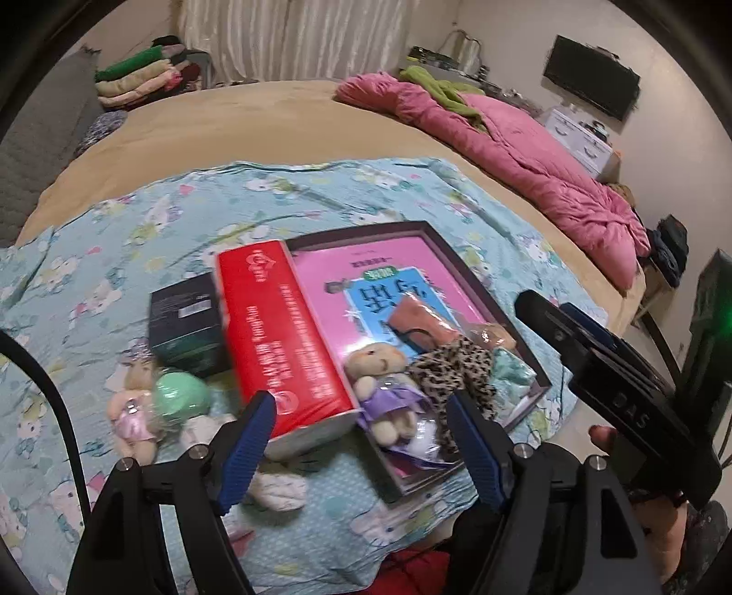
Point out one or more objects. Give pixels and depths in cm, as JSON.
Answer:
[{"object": "orange pouch", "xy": [419, 321], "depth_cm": 29.4}, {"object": "purple dress", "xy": [384, 385], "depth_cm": 23.2}, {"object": "dark shallow tray", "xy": [466, 276], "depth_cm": 36.8}, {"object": "dark box", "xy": [188, 325], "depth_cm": 21.0}, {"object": "green ball", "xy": [181, 396], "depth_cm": 19.5}, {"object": "teal packet", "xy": [510, 371], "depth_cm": 24.6}]

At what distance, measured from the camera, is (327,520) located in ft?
0.629

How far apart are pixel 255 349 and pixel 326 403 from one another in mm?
63

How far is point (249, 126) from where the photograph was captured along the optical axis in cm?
62.1

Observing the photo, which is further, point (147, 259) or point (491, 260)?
point (491, 260)

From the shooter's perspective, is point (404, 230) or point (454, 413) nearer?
point (454, 413)

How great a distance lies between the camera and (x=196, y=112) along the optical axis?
0.699 m

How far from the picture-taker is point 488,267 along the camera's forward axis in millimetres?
400

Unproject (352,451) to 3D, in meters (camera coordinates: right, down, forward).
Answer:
(-0.010, 0.119, 0.236)

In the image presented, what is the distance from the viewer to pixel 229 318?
0.199 m

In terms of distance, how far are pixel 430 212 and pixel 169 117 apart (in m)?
1.057

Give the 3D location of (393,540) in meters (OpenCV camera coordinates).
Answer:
(0.028, 0.205, 0.201)

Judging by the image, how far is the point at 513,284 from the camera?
1.354ft

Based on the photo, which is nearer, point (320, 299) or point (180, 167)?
point (320, 299)

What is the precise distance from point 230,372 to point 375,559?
0.767 feet

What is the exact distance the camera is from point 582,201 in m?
0.599

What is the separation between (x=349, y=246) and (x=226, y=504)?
34.8cm

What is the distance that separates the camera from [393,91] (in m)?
0.768
